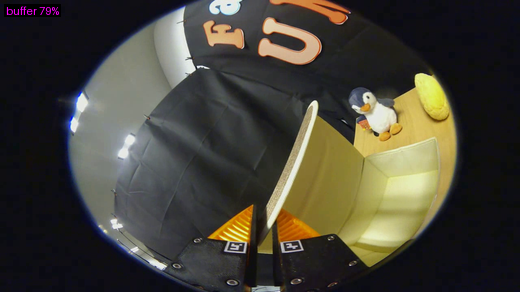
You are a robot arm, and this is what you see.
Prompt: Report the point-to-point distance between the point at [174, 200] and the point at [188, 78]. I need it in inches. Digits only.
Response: 47.3

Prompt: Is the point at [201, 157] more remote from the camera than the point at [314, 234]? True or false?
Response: true

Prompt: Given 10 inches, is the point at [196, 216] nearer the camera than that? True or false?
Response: false

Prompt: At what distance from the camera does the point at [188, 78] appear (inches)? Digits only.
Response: 36.8

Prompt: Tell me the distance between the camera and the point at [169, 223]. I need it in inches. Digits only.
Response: 23.0

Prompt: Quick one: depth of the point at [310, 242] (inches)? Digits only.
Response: 2.5

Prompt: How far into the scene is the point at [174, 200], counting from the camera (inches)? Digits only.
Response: 25.4

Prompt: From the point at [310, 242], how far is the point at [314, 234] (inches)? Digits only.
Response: 0.7

